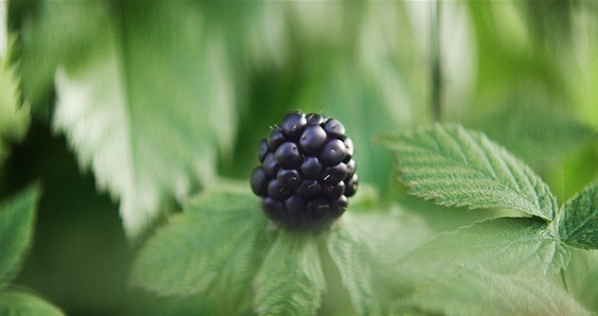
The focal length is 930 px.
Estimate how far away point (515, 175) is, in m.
0.17
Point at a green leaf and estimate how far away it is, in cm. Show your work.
Position in the image: (469, 171)
Edge pixels: (384, 141), (556, 205)
Size in pixels = √((556 − 384)² + (205 − 141)²) = 184 px
Real size ≈ 3.3 cm
Depth = focal length × real size / size in pixels = 930 × 3.3 / 184 = 16.7 cm
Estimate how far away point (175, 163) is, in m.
0.22
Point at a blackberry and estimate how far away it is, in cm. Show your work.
Position in the image: (305, 171)
Edge pixels: (293, 227), (317, 114)
Size in pixels = √((317 − 293)² + (227 − 114)²) = 116 px
Real size ≈ 2.1 cm
Depth = focal length × real size / size in pixels = 930 × 2.1 / 116 = 16.8 cm
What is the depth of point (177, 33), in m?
0.23
